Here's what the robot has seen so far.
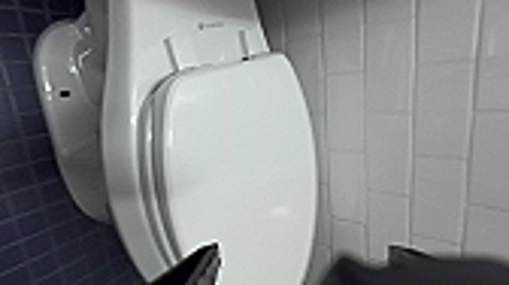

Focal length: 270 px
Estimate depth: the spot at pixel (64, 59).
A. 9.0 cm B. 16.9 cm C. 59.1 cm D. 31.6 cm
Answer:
C
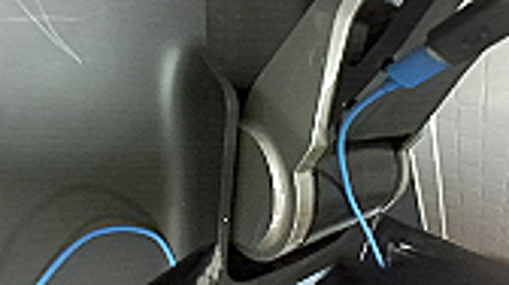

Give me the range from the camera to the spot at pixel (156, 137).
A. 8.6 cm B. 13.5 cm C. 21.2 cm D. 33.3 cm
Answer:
C
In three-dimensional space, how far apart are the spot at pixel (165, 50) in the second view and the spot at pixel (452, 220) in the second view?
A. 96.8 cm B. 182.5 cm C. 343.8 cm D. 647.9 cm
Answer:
B
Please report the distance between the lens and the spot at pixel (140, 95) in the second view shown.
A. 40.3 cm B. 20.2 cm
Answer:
B
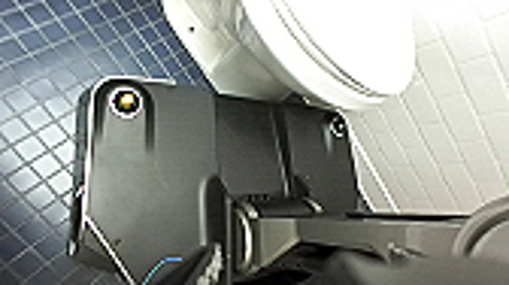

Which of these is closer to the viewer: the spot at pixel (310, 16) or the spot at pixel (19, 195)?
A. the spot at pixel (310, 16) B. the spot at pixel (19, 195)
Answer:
A
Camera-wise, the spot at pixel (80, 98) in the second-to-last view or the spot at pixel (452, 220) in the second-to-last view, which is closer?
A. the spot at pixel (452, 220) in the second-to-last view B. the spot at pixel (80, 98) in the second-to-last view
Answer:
B
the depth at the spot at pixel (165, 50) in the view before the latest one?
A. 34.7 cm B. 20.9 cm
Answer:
B
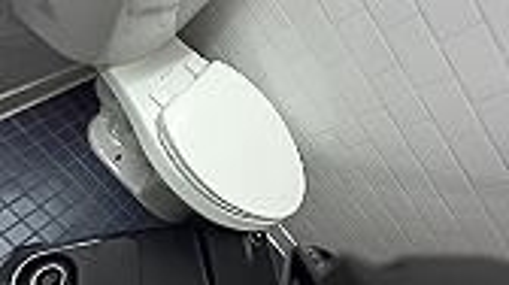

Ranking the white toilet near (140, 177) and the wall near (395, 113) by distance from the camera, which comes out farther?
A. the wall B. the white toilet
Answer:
B
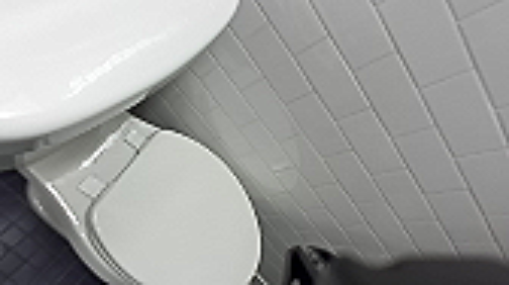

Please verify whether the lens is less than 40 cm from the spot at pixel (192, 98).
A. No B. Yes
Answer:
A
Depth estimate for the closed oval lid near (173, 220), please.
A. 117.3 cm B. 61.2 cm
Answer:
B
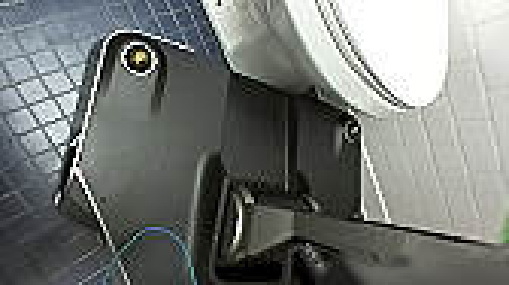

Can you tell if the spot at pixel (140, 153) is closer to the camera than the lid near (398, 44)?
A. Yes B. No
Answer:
A
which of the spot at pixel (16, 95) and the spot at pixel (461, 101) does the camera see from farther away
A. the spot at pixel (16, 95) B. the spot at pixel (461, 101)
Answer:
B
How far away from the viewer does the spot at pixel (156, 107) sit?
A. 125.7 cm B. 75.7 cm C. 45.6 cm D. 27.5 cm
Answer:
C
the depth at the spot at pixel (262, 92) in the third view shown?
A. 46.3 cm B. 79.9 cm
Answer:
B
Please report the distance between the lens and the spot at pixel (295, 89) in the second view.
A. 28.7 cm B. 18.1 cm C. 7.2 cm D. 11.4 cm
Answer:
B
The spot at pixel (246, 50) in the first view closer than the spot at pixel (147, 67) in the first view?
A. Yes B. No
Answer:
B
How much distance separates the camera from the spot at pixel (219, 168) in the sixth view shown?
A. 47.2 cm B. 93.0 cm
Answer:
A
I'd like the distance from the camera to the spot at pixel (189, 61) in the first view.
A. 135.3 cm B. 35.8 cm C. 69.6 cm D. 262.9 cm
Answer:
B
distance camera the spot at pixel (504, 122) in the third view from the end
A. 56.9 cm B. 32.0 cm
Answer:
A
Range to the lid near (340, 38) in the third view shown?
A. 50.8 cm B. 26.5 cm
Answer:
A
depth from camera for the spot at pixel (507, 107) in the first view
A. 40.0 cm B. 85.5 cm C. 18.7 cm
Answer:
A
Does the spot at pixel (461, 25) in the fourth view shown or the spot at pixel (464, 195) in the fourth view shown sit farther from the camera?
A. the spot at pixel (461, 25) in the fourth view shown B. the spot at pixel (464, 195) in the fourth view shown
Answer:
B
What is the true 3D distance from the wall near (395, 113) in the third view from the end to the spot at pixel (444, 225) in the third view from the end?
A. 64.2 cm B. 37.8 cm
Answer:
B
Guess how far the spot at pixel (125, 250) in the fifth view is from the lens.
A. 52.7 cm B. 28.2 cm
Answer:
A
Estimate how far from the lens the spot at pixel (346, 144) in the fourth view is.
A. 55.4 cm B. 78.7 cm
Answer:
B
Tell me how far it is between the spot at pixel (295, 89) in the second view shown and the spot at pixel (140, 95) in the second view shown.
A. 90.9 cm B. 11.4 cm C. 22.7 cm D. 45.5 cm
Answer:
B
